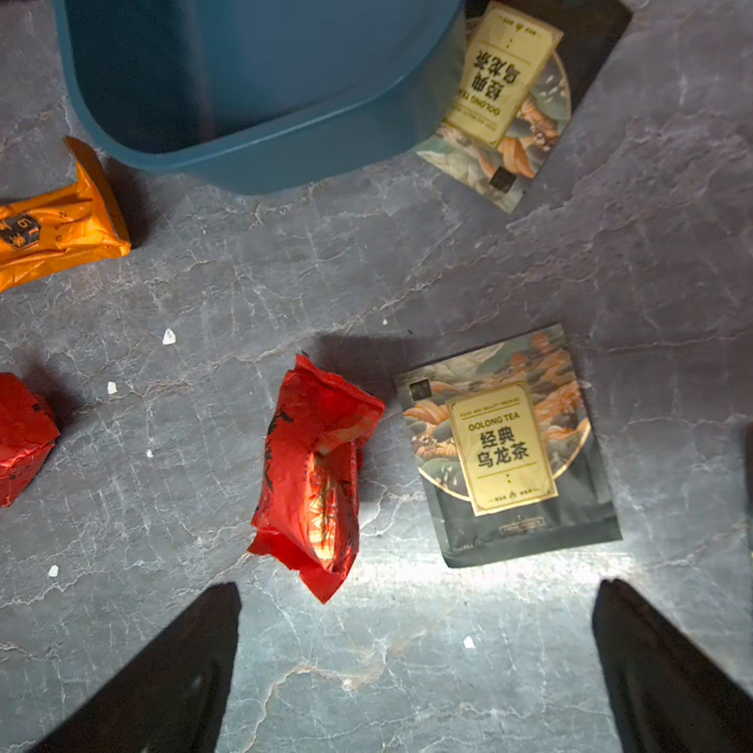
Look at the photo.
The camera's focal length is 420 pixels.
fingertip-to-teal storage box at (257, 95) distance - 9 inches.
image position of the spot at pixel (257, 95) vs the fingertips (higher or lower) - Higher.
